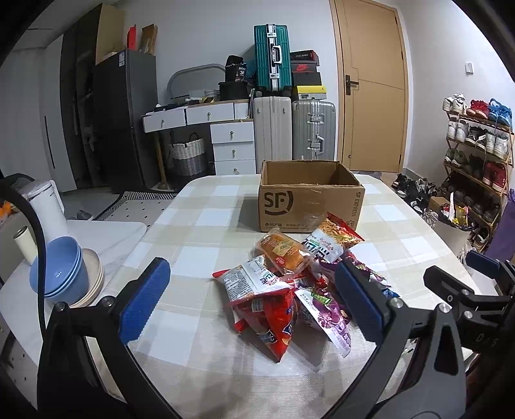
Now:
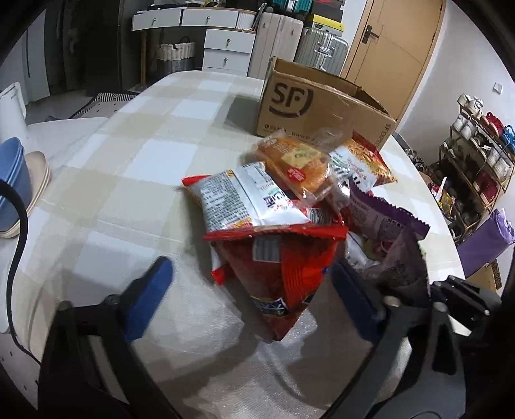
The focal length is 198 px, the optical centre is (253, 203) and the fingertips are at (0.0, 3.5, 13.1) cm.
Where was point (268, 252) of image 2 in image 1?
[258, 305]
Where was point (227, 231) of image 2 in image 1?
[239, 299]
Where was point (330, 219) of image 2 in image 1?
[314, 282]
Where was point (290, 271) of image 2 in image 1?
[269, 313]
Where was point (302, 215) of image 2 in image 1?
[286, 284]
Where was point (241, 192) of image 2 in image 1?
[247, 278]
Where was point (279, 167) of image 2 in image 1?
[271, 257]
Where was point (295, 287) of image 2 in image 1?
[275, 322]
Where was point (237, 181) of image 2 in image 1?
[244, 272]
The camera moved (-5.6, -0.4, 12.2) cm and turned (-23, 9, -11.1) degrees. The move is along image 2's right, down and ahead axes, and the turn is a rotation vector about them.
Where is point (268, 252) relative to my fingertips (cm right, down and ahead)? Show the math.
Same point in image 1: (258, 305)
Lens distortion: small
With the camera's turn undone = (258, 305) rotated by (23, -9, 11.1) degrees = (217, 215)
Shift in x = 217 - 268 = -51 px
Pixels from centre = 217 - 253 = -36 px
Depth = (focal length * move right - pixels from centre * move ahead) / shift = (198 * (-5.6) - (-36) * 12.2) / (-51) = (-1108.8 - (-439.2)) / (-51) = -669.6 / (-51) = 13.1 cm
Right of the camera = (x - centre x) * depth / focal length = (268 - 253) * 13.1 / 198 = 1.0 cm
Down from the camera = (y - centre y) * depth / focal length = (252 - 203) * 13.1 / 198 = 3.2 cm
Offset = (right, down, depth) - fingertips = (1.0, 3.2, 13.1) - (0.0, 3.5, 13.1) = (1.0, -0.3, 0.0) cm
Between the fingers? yes
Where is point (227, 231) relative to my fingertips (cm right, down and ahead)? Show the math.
Same point in image 1: (239, 299)
Lens distortion: too large to triangulate
Depth ≈ 15.2 cm
Right of the camera = (x - centre x) * depth / focal length = (227 - 253) * 15.2 / 198 = -2.0 cm
Down from the camera = (y - centre y) * depth / focal length = (231 - 203) * 15.2 / 198 = 2.1 cm
Offset = (right, down, depth) - fingertips = (-2.0, 2.1, 15.2) - (0.0, 3.5, 13.1) = (-2.0, -1.4, 2.1) cm
Between the fingers? no
